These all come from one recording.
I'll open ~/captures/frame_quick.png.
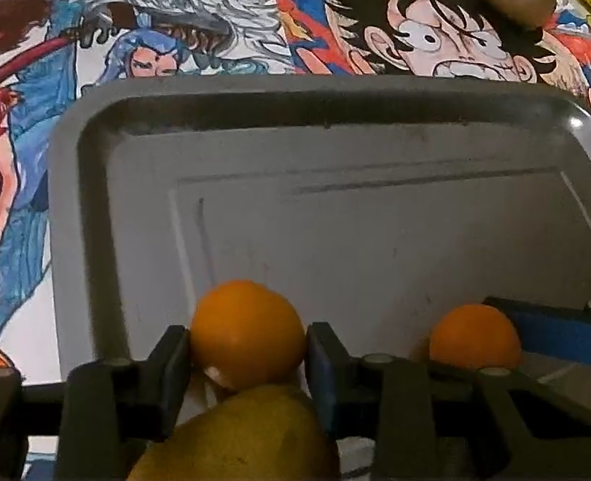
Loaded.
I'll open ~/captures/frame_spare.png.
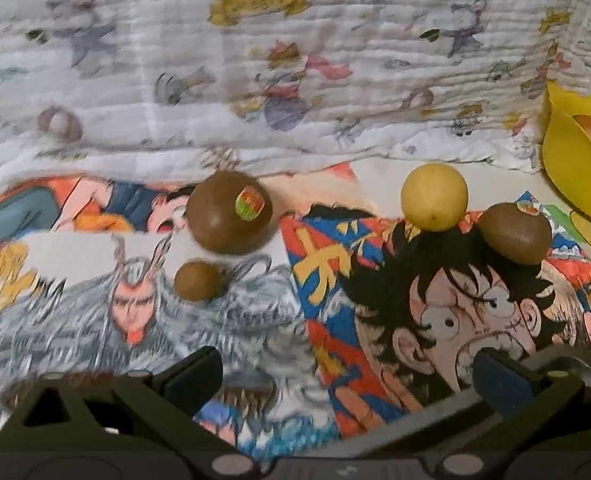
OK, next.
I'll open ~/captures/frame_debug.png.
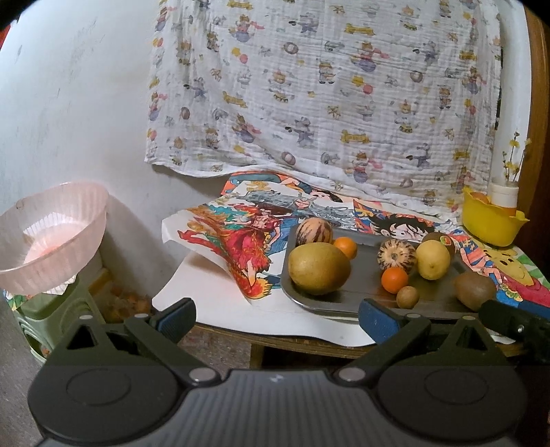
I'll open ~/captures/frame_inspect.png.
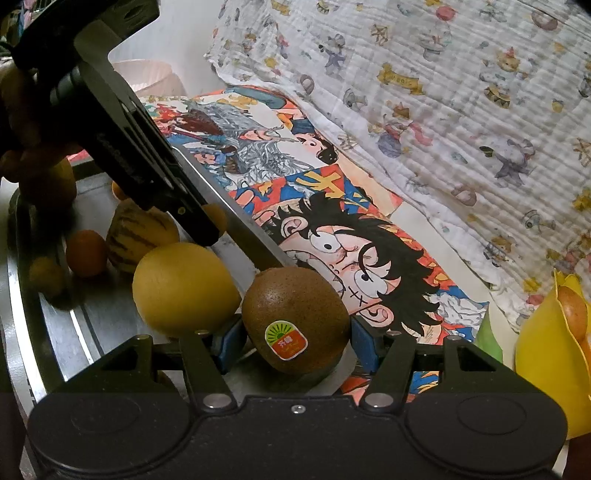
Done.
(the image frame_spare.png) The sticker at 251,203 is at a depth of 25.4 cm.
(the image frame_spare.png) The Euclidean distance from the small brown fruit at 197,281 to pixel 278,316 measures 5.6 cm.
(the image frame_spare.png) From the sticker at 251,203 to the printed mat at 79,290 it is 13.1 cm.
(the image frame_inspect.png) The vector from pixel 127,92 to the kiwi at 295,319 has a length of 18.9 cm.
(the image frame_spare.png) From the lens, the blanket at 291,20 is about 25.4 cm away.
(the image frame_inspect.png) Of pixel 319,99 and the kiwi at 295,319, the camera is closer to the kiwi at 295,319.
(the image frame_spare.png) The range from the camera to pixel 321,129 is 33.3 cm.
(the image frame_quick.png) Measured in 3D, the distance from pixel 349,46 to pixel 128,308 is 18.7 cm.
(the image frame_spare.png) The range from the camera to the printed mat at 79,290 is 23.3 cm.
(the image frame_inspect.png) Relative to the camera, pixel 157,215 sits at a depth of 15.7 cm.
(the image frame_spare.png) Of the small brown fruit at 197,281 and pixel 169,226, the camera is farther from pixel 169,226.
